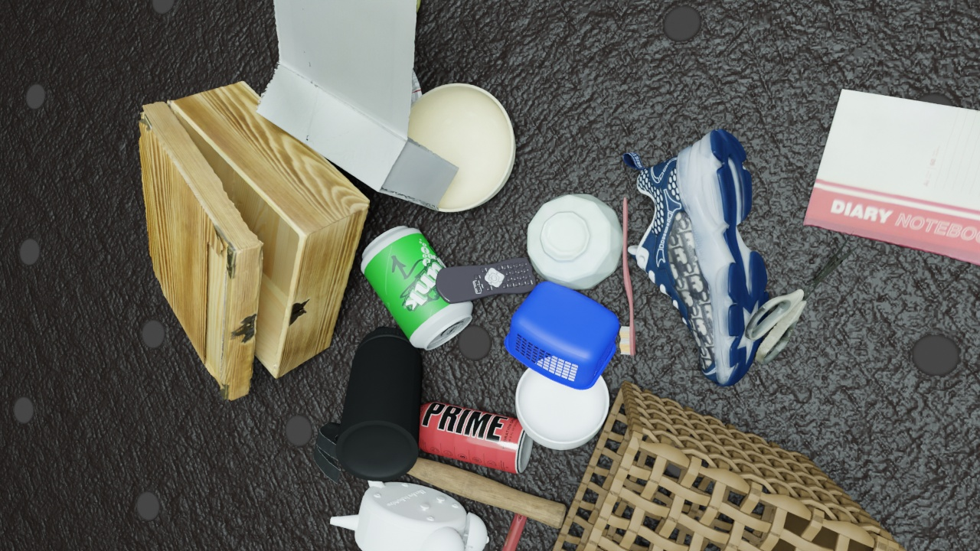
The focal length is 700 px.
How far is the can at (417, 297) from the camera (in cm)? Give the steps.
Edges: (379, 234), (454, 337)
Real size parallel to the image plane ≈ 15.5 cm
Size in pixels = sqrt((454 - 379)^2 + (337 - 234)^2) = 127 px
Distance from the camera = focal length * real size / size in pixels = 700 * 15.5 / 127 = 85.4 cm
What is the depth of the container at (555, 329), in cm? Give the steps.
Edges: (516, 309), (611, 360)
Real size parallel to the image plane ≈ 12.0 cm
Size in pixels = sqrt((611 - 516)^2 + (360 - 309)^2) = 108 px
Distance from the camera = focal length * real size / size in pixels = 700 * 12.0 / 108 = 77.8 cm
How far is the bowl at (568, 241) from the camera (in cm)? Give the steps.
Edges: (575, 194), (575, 289)
Real size parallel to the image plane ≈ 11.1 cm
Size in pixels = 289 - 194 = 95 px
Distance from the camera = focal length * real size / size in pixels = 700 * 11.1 / 95 = 81.8 cm
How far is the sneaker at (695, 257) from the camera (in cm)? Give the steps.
Edges: (685, 147), (724, 386)
Real size parallel to the image plane ≈ 26.3 cm
Size in pixels = sqrt((724 - 685)^2 + (386 - 147)^2) = 242 px
Distance from the camera = focal length * real size / size in pixels = 700 * 26.3 / 242 = 76.1 cm
